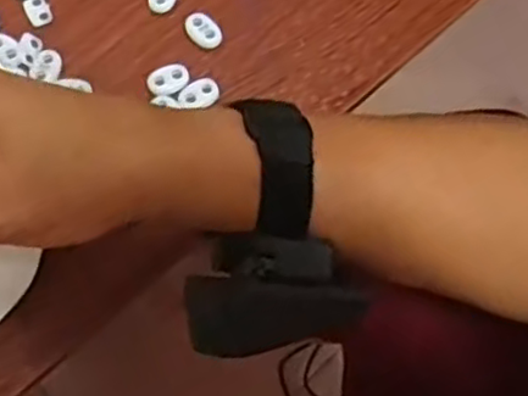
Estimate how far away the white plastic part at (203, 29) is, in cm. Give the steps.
Edge pixels: (189, 15), (218, 47)
True span ~ 2.4 cm
Span in the image = sqrt((218 - 189)**2 + (47 - 15)**2) = 43 px
Focal length ~ 780 px
Depth = focal length * true span / span in the image = 780 * 2.4 / 43 = 43.5 cm
